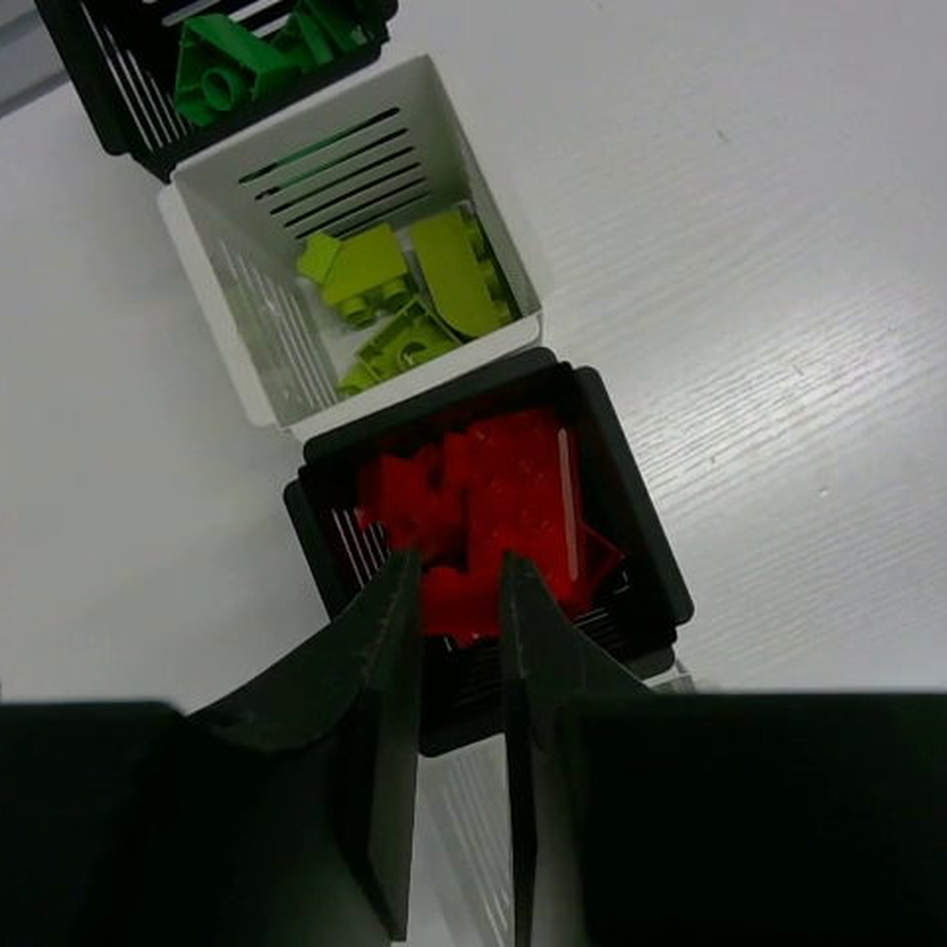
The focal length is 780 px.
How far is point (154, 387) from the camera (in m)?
0.308
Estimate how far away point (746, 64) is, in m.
0.298
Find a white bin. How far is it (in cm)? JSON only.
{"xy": [387, 146], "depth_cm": 23.5}
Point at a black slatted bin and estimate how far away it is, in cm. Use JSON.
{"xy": [642, 602], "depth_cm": 21.3}
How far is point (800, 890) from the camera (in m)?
0.029
